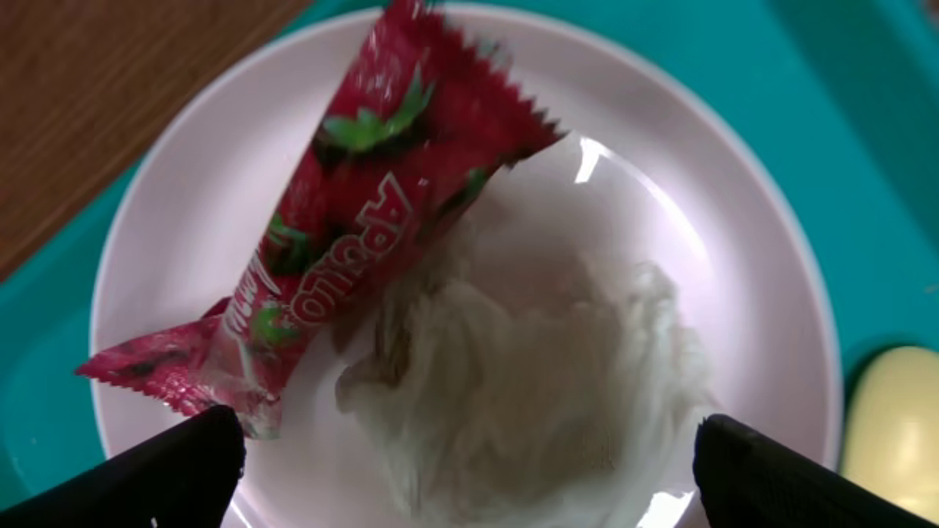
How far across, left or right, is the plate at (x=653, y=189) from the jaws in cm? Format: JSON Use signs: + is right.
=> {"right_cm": 4.6}
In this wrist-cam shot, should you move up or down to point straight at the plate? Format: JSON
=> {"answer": "up"}
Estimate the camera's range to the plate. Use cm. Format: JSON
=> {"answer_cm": 11.8}
